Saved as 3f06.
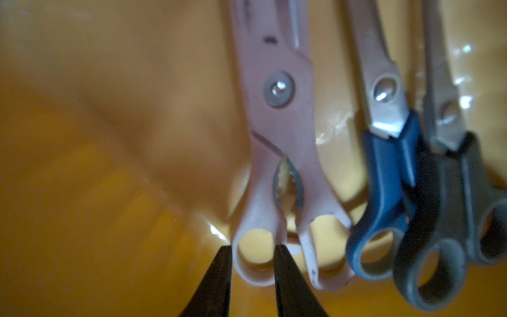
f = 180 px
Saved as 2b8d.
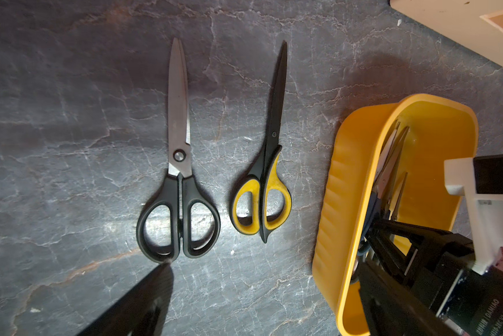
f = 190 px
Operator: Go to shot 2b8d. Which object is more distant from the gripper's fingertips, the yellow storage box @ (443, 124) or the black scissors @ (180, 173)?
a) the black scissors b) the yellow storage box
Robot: b)
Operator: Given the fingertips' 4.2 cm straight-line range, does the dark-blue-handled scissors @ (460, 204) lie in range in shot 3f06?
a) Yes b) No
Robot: b)
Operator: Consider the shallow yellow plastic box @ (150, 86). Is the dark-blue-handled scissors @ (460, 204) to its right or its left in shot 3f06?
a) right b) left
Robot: a)
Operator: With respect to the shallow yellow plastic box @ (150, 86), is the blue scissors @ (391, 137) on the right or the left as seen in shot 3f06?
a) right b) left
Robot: a)
